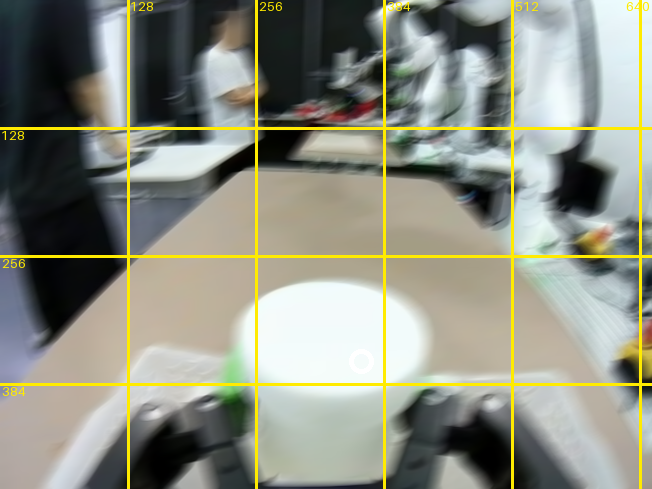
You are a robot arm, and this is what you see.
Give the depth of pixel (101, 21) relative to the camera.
3.77 m
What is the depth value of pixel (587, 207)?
2.16 m
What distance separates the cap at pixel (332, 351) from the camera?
0.09 m
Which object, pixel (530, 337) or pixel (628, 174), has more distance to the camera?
pixel (628, 174)
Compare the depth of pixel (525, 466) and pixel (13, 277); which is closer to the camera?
pixel (525, 466)
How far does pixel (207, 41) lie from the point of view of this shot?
4.15 m
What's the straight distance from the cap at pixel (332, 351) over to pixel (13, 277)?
3.06 m
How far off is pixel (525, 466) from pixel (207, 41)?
5.22 m
